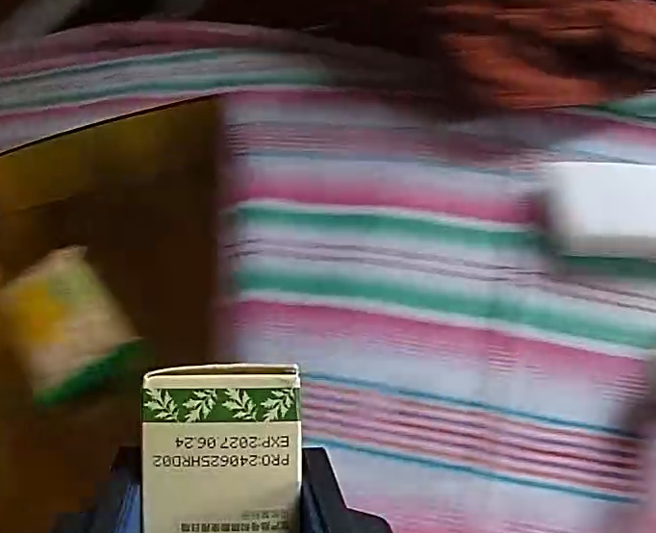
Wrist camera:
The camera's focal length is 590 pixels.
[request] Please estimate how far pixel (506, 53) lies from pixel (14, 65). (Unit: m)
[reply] Straight line: 0.52m.
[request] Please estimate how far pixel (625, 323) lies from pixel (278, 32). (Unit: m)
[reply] Straight line: 0.35m.
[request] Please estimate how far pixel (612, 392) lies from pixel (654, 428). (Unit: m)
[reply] Straight line: 0.03m.
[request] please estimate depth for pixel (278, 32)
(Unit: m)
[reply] Approximately 0.46m.
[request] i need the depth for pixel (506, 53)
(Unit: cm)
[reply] Its depth is about 35cm.
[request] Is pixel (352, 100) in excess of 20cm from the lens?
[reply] Yes
